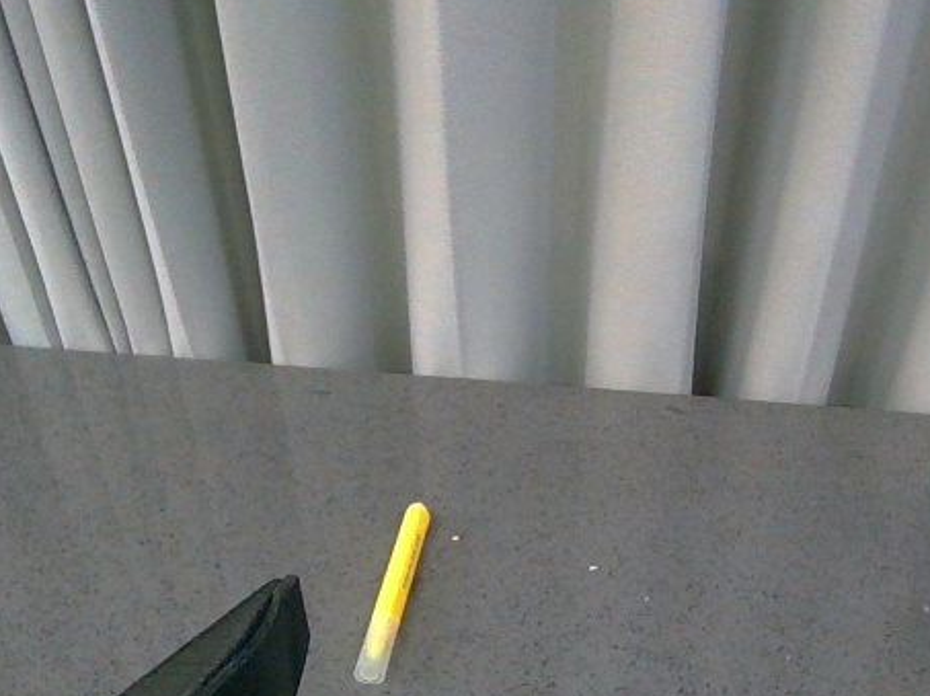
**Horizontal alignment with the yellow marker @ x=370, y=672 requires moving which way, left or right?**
My answer: left.

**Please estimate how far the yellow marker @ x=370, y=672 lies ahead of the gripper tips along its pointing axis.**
8.5 inches from the fingertips.

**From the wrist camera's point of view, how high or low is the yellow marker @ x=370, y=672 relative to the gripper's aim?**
Go 9.2 inches down.

